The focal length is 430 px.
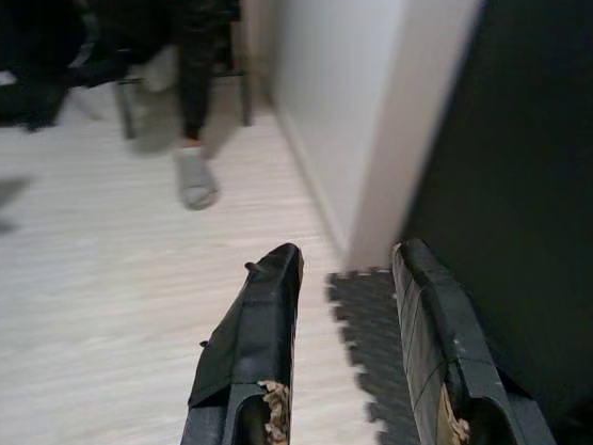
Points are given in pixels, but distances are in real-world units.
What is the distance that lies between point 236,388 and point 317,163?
1097 mm

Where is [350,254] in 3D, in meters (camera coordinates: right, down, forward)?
(0.123, 0.072, 1.001)

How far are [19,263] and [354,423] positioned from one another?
2.686ft

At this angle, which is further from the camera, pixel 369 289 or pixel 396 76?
pixel 369 289

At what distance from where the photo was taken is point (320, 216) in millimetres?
1180

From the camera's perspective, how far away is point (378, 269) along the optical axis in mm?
1051

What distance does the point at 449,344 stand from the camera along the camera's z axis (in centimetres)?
6.7

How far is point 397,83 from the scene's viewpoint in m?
0.706

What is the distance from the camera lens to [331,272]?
3.485 feet

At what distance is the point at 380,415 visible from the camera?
81.8 centimetres

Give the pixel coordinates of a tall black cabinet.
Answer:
(559, 171)

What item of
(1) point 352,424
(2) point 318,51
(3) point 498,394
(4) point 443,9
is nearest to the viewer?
(3) point 498,394

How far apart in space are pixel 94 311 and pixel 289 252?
3.170ft

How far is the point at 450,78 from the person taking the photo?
2.354 feet

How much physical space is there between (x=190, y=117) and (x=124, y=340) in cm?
61.1

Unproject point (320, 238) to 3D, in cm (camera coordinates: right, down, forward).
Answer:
(6.3, 4.0, 114.2)

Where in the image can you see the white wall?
[356, 76]

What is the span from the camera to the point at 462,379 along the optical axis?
6.3 centimetres
